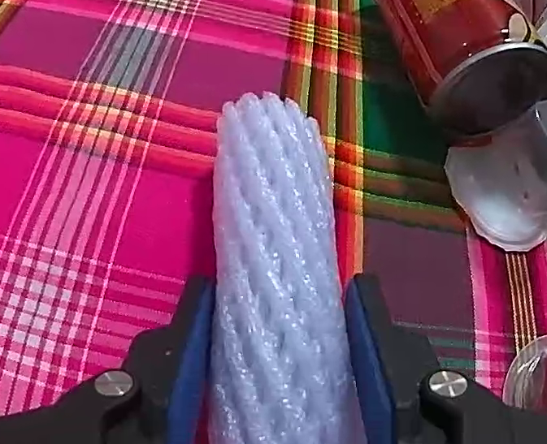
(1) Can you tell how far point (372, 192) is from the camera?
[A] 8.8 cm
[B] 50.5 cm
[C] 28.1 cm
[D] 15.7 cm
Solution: D
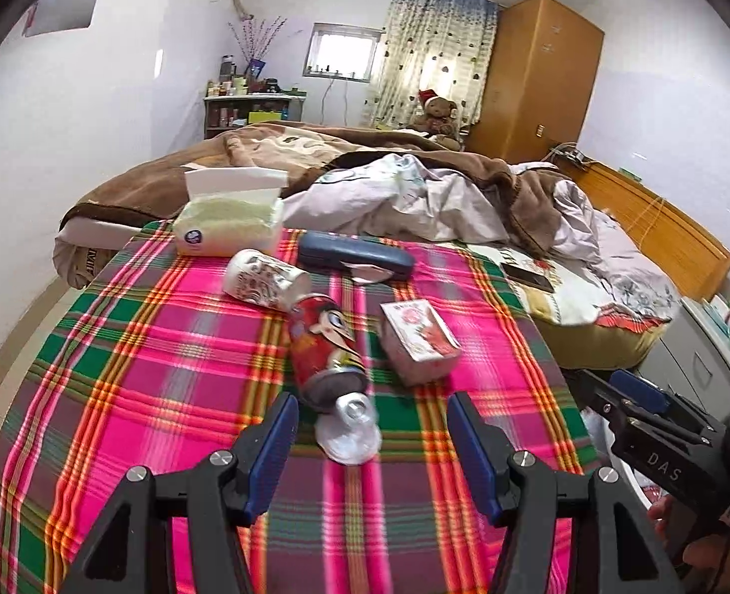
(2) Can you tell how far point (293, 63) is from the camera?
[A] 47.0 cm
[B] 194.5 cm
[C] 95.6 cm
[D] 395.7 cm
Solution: B
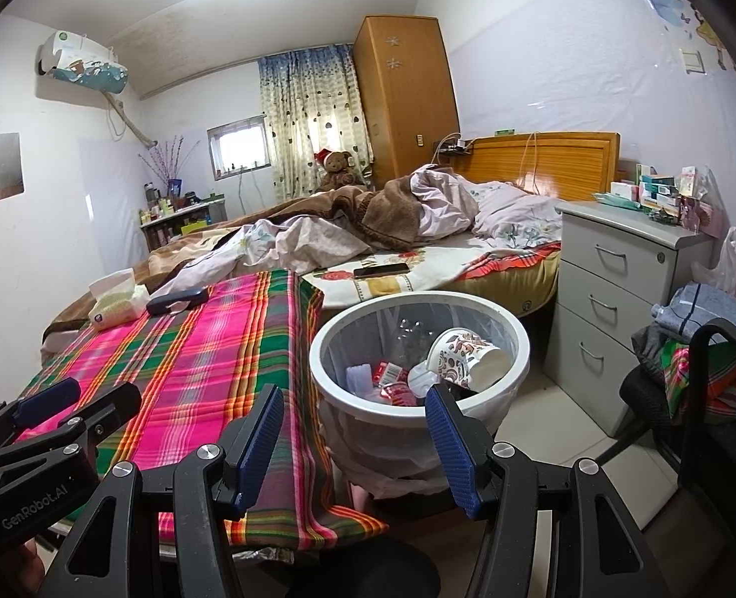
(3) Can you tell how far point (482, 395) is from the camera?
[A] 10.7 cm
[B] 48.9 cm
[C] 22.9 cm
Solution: C
